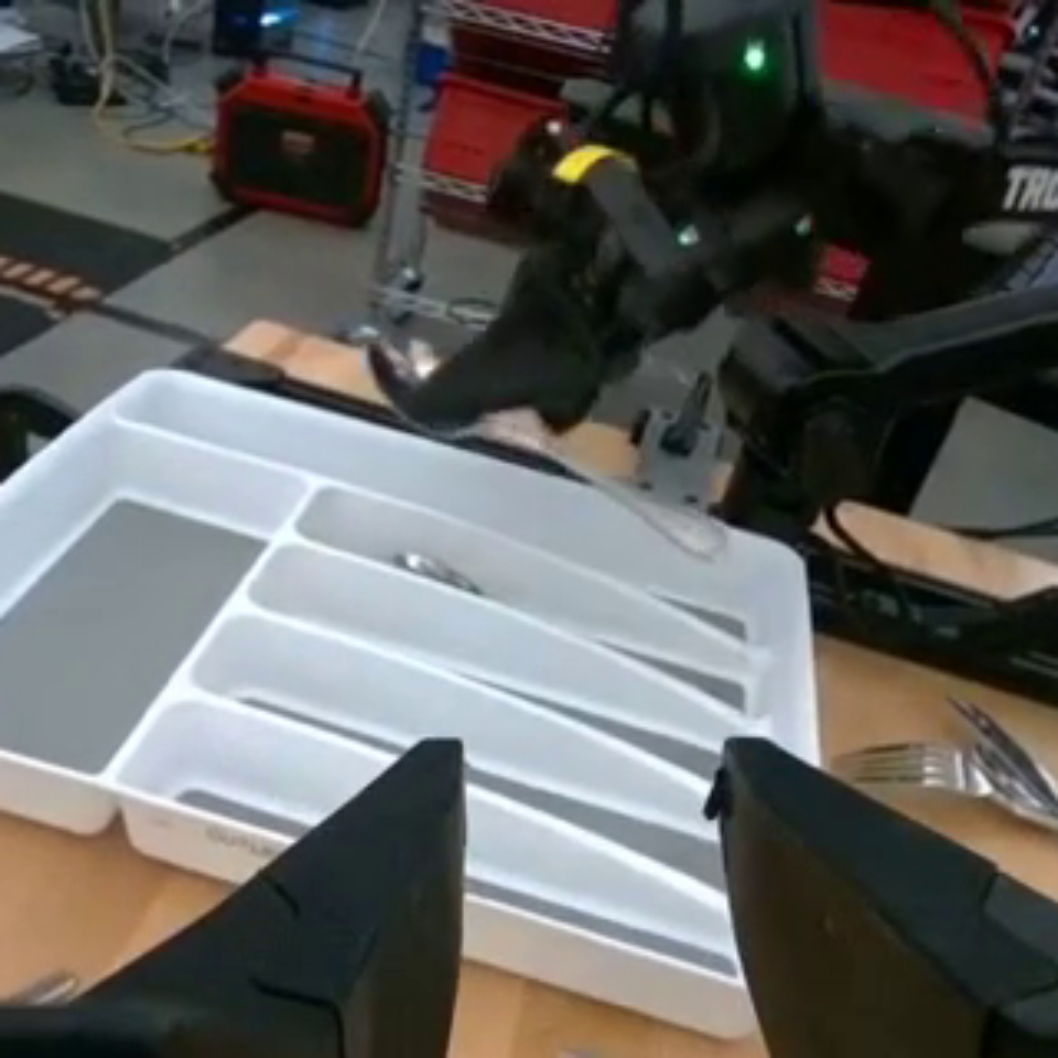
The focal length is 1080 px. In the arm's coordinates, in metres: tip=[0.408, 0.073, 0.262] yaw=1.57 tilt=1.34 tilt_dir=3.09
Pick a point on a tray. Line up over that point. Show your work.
Tray: at (322, 662)
Where the gripper would land: below the image
Gap right in the image ≈ -0.044 m
Gap up in the image ≈ 0.300 m
Image right, in the arm's axes = (cos(yaw), sin(yaw)) = (cos(1.57), sin(1.57)) = (0.001, 1.000)
Image up, in the arm's axes = (-sin(yaw), cos(yaw)) = (-1.000, 0.001)
Move = gap right × image right + gap up × image up = -0.044 × (0.001, 1.000) + 0.300 × (-1.000, 0.001) = (-0.300, -0.044) m
Target = tip + move = (0.408, 0.073) + (-0.300, -0.044) = (0.108, 0.029) m
Distance to move = √((-0.300)² + (-0.044)²) = 0.303 m
Lined up before the move (within 0.02 m)? 0.303 ≥ 0.02, so no
